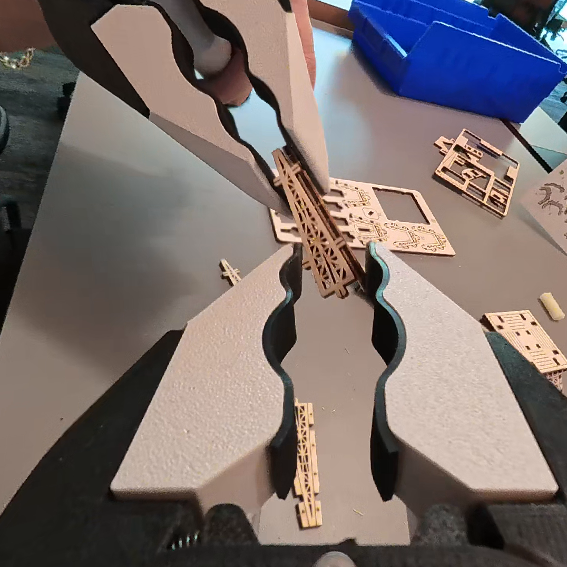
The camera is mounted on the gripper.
**Question:** Please identify which of the grey table near column 135, row 217 and pixel column 28, row 167 is nearest the camera.
**Answer:** the grey table near column 135, row 217

**Question:** Let me know the depth of the blue bin near column 458, row 54. In centimeters, please.
**Answer:** 54.3cm

**Question:** Camera-to-small white stub near column 552, row 306 range (centimeters)?
**Answer:** 34.0cm

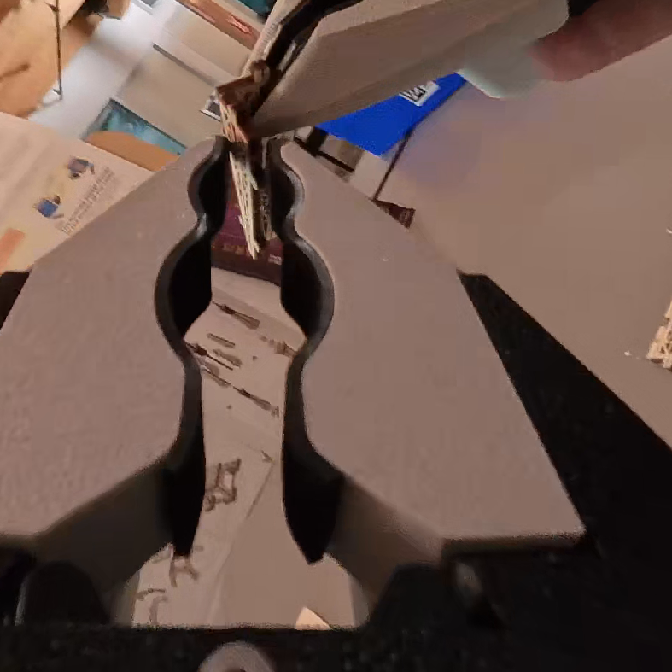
**Question:** Please identify which of pixel column 671, row 540 and pixel column 453, row 197 is nearest the camera.
**Answer:** pixel column 671, row 540

**Question:** Let me know the depth of pixel column 394, row 84. In centimeters, please.
**Answer:** 13.1cm

**Question:** Camera-to-pixel column 624, row 265 range (centimeters)?
**Answer:** 28.5cm

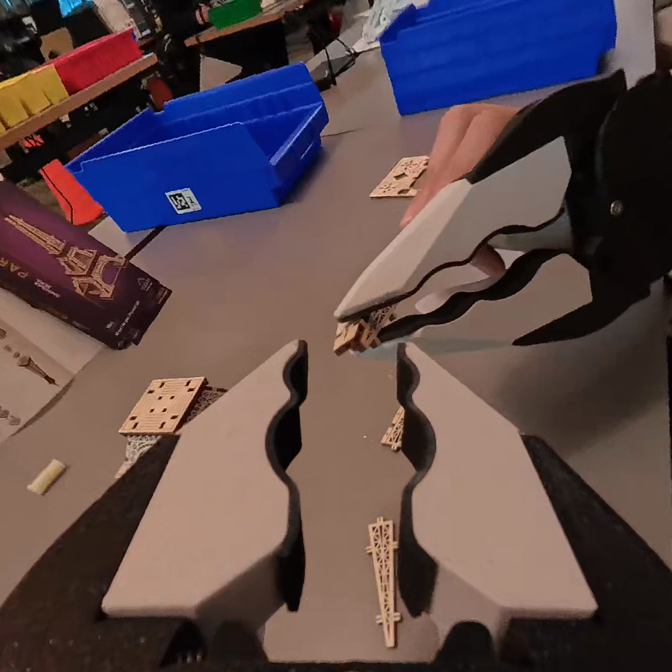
**Question:** Please identify which of the grey desk near column 225, row 276 and the square wooden plate near column 164, row 403 is nearest the camera.
**Answer:** the square wooden plate

**Question:** Let me know the depth of the dark box near column 16, row 241. In centimeters, please.
**Answer:** 42.7cm

**Question:** Camera-to-pixel column 273, row 641 range (centimeters)?
**Answer:** 19.6cm

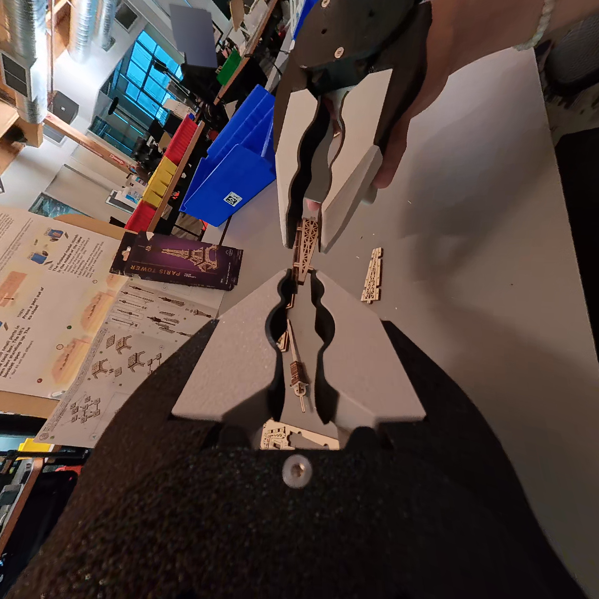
**Question:** Please identify which of pixel column 224, row 543 and the dark box near column 176, row 259 is nearest the camera.
**Answer:** pixel column 224, row 543

**Question:** Let me know the depth of pixel column 29, row 55. In centimeters, please.
**Answer:** 336.3cm

**Question:** Camera-to-pixel column 525, row 226 range (centimeters)?
**Answer:** 17.7cm

